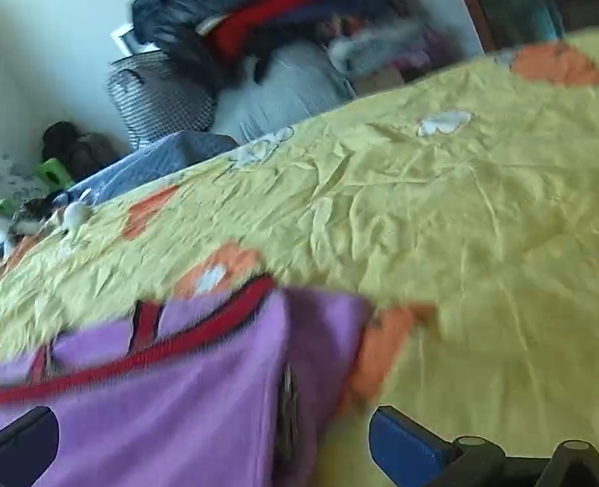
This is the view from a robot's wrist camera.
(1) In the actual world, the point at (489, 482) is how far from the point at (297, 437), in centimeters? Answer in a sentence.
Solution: The point at (489, 482) and the point at (297, 437) are 14.6 cm apart.
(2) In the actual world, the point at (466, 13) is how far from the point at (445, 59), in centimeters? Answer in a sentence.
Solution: The point at (466, 13) and the point at (445, 59) are 31.4 cm apart.
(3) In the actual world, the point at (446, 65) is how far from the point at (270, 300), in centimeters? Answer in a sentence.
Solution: The point at (446, 65) and the point at (270, 300) are 198.2 cm apart.
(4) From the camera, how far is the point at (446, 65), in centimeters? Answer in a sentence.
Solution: From where the picture was taken, the point at (446, 65) is about 198.2 cm away.
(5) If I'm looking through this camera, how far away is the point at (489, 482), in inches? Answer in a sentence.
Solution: The range from the camera to the point at (489, 482) is 3.0 in.
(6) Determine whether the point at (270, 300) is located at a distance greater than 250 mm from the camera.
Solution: yes
